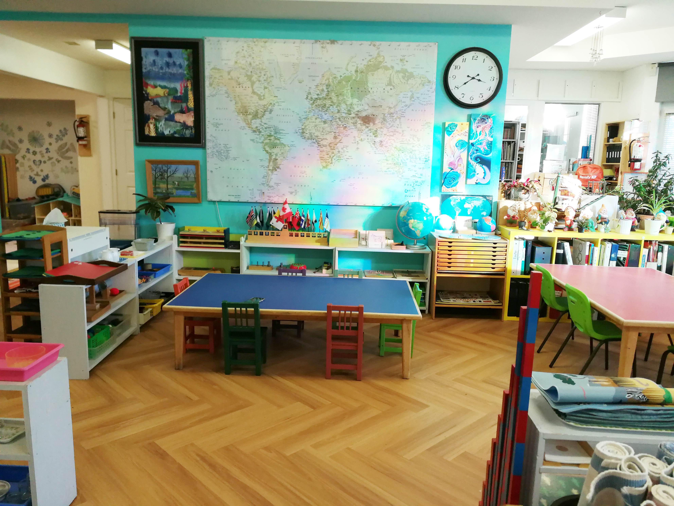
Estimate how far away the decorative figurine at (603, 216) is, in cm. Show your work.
Edge pixels: (602, 204), (604, 232)
Physical size ≈ 24.0 cm
Size in the image = sqrt((604 - 602)^2 + (232 - 204)^2) = 28 px
Focal length ≈ 530 px
Depth = focal length * physical size / size in the image = 530 * 24.0 / 28 = 454.3 cm
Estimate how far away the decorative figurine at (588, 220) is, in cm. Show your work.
Edge pixels: (588, 207), (588, 230)
Physical size ≈ 19.6 cm
Size in the image = 230 - 207 = 23 px
Depth = focal length * physical size / size in the image = 530 * 19.6 / 23 = 451.7 cm
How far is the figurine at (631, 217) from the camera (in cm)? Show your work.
Edge pixels: (626, 210), (635, 230)
Physical size ≈ 19.2 cm
Size in the image = sqrt((635 - 626)^2 + (230 - 210)^2) = 22 px
Depth = focal length * physical size / size in the image = 530 * 19.2 / 22 = 462.5 cm
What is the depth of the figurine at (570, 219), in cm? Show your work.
Edge pixels: (570, 205), (569, 230)
Physical size ≈ 20.7 cm
Size in the image = sqrt((570 - 569)^2 + (230 - 205)^2) = 25 px
Depth = focal length * physical size / size in the image = 530 * 20.7 / 25 = 438.8 cm
